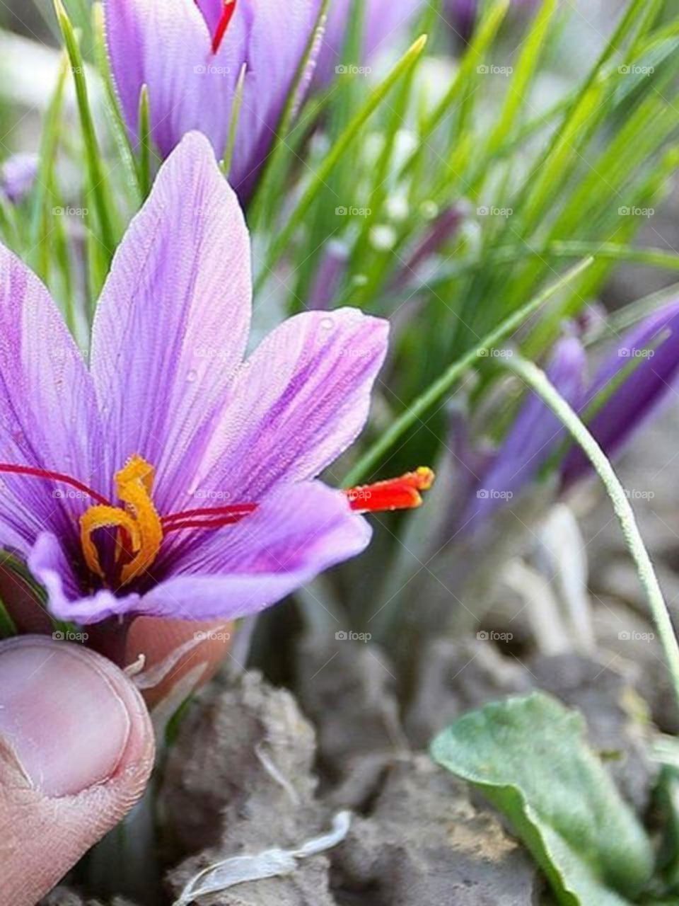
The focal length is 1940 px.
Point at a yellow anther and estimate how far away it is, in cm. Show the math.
Pixel: (126, 523)
Edge pixels: (120, 585), (141, 458)
Size in pixels = √((141 - 120)² + (585 - 458)²) = 129 px
True size ≈ 1.5 cm
Distance = focal length · true size / size in pixels = 1940 · 1.5 / 129 = 22.6 cm
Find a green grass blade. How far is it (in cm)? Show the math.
Pixel: (339, 154)
Edge pixels: (255, 290), (420, 36)
Size in pixels = √((420 - 255)² + (290 - 36)²) = 303 px
True size ≈ 4.0 cm
Distance = focal length · true size / size in pixels = 1940 · 4.0 / 303 = 25.6 cm
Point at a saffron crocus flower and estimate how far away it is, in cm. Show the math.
Pixel: (530, 436)
Edge pixels: (469, 528), (582, 349)
Size in pixels = √((582 - 469)² + (528 - 349)²) = 212 px
True size ≈ 3.3 cm
Distance = focal length · true size / size in pixels = 1940 · 3.3 / 212 = 30.2 cm
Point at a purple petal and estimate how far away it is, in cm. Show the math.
Pixel: (173, 320)
Edge pixels: (159, 508), (200, 136)
Size in pixels = √((200 - 159)² + (508 - 136)²) = 374 px
True size ≈ 4.3 cm
Distance = focal length · true size / size in pixels = 1940 · 4.3 / 374 = 22.3 cm
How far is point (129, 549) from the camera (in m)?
0.228
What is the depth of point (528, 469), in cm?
30.4
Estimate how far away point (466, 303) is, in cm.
31.9
